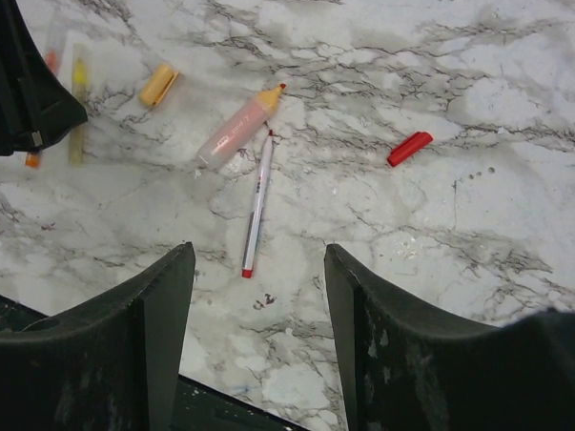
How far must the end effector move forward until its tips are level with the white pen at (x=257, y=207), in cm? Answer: 13.6 centimetres
